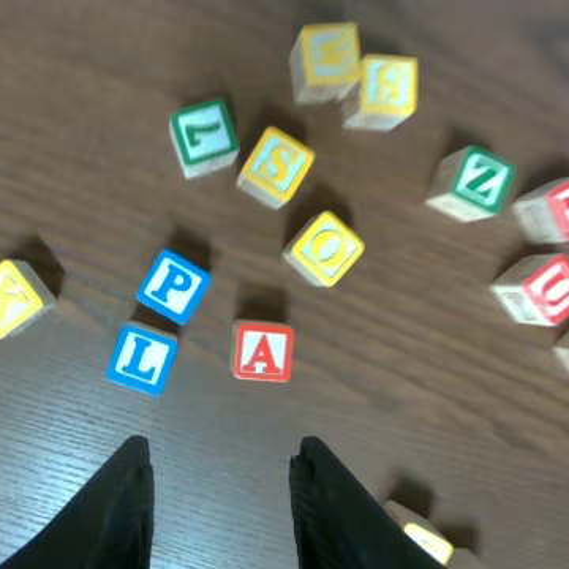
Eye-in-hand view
Query: Suppose the block at (10,297) is dragged straight away from the yellow cube at (321,253). Which way does it move in the camera's view, left or right?
Result: left
Query: Would it be false to say the block at (10,297) is to the right of the yellow cube at (321,253) from the camera's view?
Result: yes
